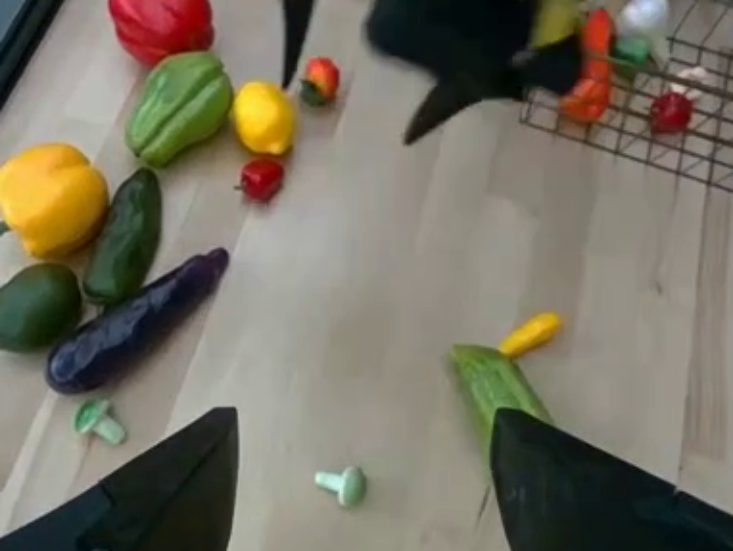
Where should a robot be, left or right of the long dark purple eggplant, to push it away from the side edge of the picture it's nearest?
left
Pulling the long dark purple eggplant toward the side edge of the photo it's closest to: right or left?
left
Looking at this photo's reflection in a mirror, which side of the picture is the green pepper near (x=179, y=114) on, left or right?
right
